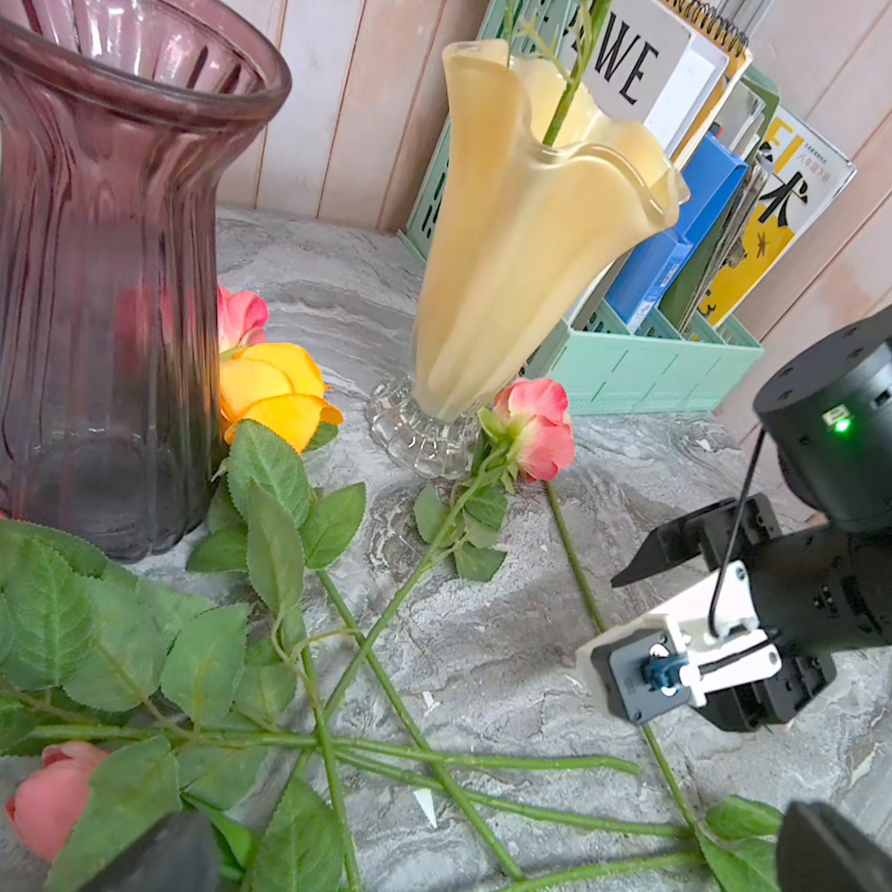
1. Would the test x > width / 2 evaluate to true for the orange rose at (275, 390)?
no
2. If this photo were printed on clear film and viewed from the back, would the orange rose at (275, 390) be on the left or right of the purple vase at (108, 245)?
left
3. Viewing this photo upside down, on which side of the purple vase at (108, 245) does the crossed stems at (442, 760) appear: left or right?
left
